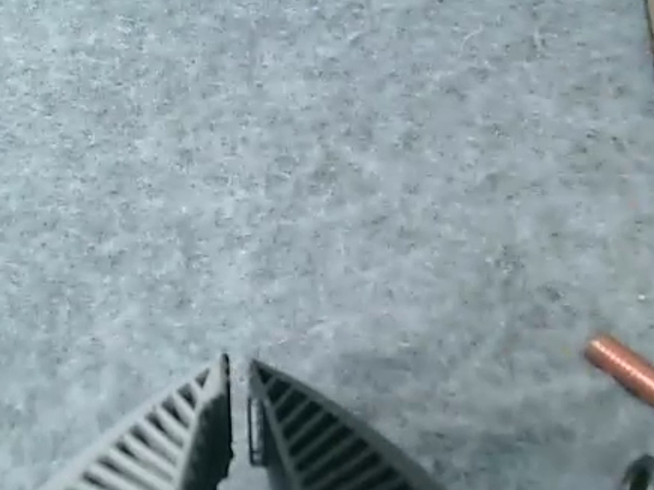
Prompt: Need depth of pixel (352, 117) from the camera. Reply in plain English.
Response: 21.8 centimetres.

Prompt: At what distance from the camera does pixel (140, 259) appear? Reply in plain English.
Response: That's 18.9 centimetres.

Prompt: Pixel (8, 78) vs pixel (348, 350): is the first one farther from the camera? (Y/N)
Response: Y

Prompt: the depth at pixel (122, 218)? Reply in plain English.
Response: Its depth is about 19.3 centimetres.

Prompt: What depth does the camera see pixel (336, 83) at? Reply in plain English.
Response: Estimated at 22.4 centimetres.

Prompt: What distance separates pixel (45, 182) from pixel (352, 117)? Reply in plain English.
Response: Close to 9.5 centimetres.

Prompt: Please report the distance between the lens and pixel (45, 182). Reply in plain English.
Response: Looks like 19.8 centimetres.

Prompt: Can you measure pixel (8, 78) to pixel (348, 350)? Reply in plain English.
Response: About 13.8 centimetres.

